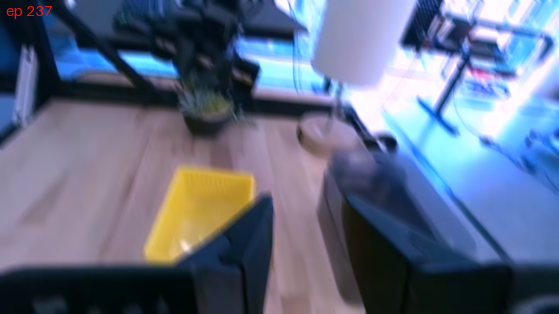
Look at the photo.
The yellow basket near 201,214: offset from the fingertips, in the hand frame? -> 13.9 cm to the left, 18.3 cm down, 29.0 cm forward.
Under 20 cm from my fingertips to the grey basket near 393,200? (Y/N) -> N.
